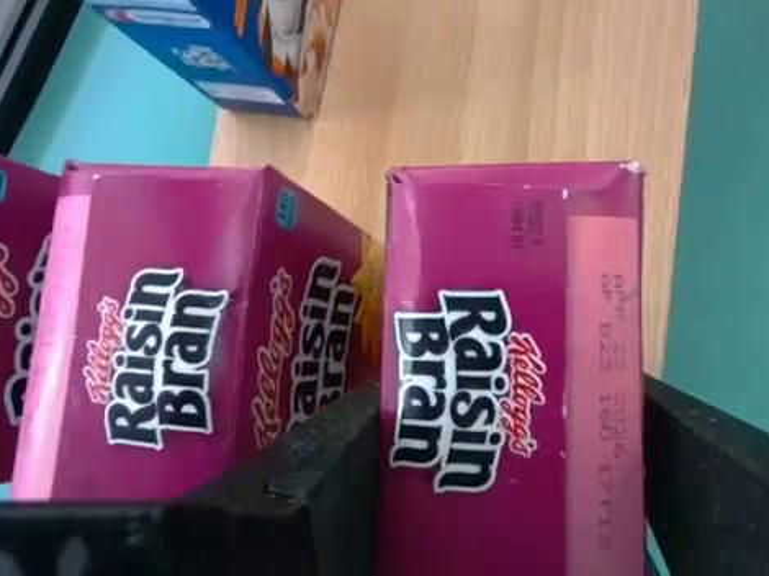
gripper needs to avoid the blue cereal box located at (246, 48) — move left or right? Right.
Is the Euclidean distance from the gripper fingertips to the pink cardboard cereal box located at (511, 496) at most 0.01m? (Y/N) N.
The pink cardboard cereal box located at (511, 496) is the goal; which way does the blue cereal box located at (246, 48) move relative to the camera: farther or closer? Closer.
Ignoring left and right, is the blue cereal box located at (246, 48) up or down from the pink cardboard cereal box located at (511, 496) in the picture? Up.
